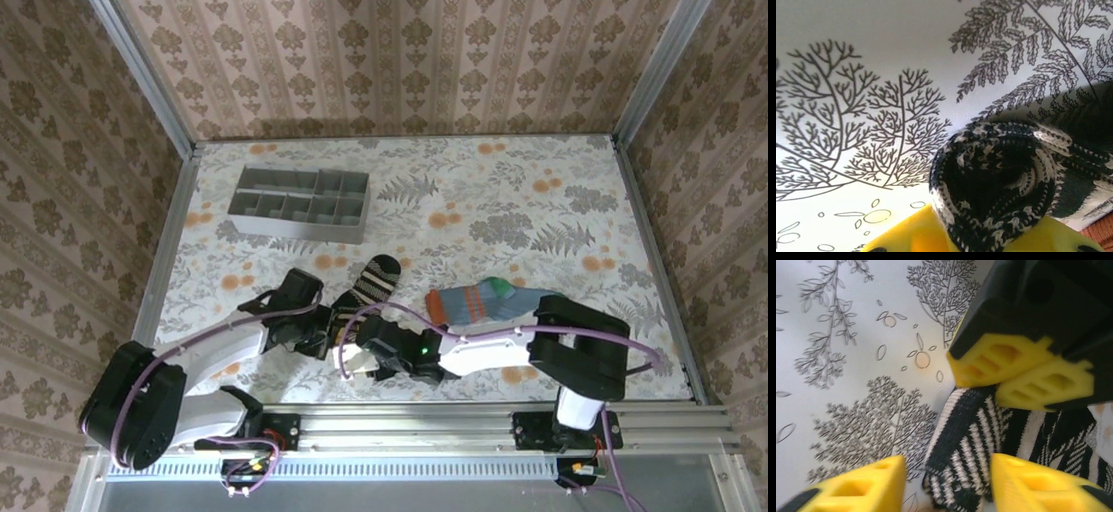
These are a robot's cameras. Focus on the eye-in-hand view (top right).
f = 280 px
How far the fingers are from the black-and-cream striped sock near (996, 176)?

1.7 cm

